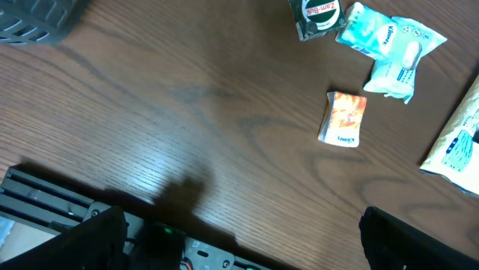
Prompt: left or right of the gripper, the dark green Zam-Buk box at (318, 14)?
Response: right

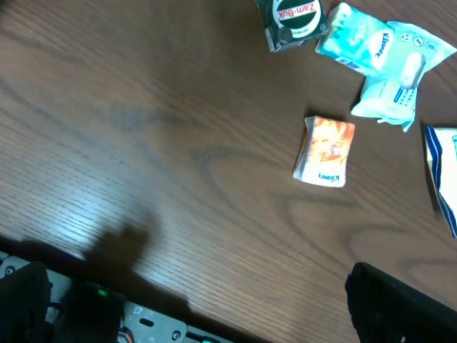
Prompt: left or right of the gripper, the dark green Zam-Buk box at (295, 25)?
Response: right

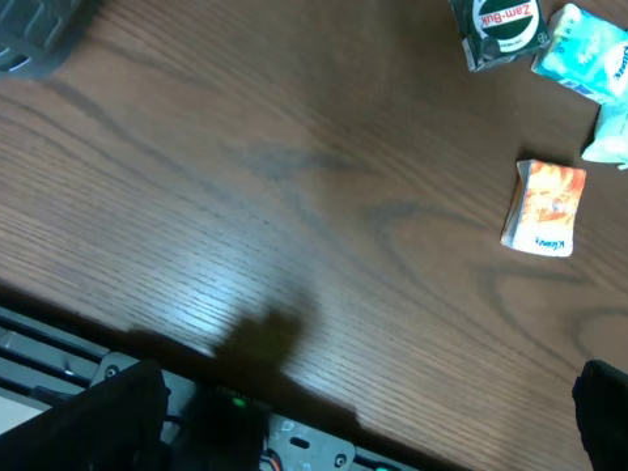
Prompt: left or right of the gripper, the dark green Zam-Buk box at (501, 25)?
Response: right

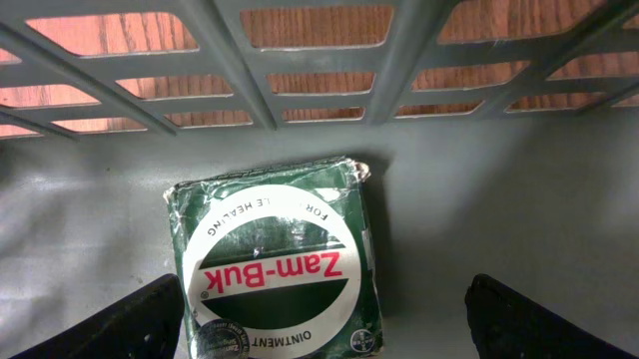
Prompt: left or right of the gripper, the dark green Zam-Buk box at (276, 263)?
Response: left

